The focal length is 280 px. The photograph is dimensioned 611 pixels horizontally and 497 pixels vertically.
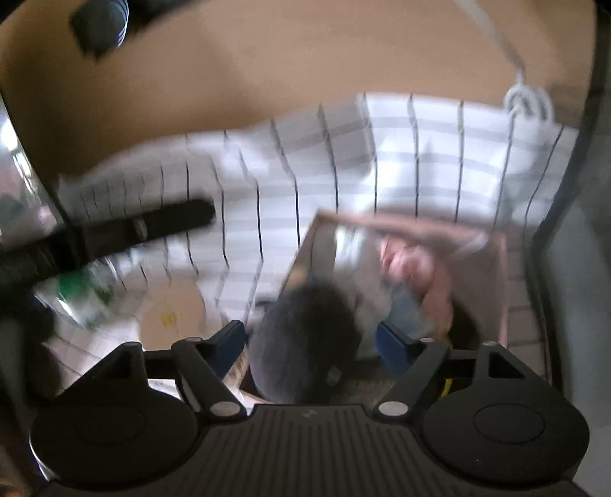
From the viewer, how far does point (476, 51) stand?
166 mm

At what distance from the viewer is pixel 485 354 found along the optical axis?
72 millimetres

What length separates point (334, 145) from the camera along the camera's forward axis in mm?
272

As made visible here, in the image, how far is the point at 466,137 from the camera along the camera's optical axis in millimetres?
219

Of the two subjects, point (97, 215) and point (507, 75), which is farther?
point (97, 215)

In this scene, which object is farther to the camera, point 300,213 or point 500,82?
point 300,213

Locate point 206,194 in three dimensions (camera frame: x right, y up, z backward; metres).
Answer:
(-0.130, 0.079, -0.338)

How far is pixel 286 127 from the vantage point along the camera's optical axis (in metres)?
0.25

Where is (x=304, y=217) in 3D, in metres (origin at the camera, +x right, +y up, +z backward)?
(-0.007, 0.047, -0.335)

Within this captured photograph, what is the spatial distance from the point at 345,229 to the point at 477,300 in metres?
0.14

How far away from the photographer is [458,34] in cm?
16.1

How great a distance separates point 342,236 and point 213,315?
0.453ft

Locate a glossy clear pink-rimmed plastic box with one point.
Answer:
(493, 275)

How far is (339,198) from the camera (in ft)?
1.06

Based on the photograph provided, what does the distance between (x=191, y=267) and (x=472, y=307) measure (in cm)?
32.5

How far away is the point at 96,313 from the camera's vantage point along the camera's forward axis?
32.1 centimetres

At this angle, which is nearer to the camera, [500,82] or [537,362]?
[500,82]

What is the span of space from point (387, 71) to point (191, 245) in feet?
0.97
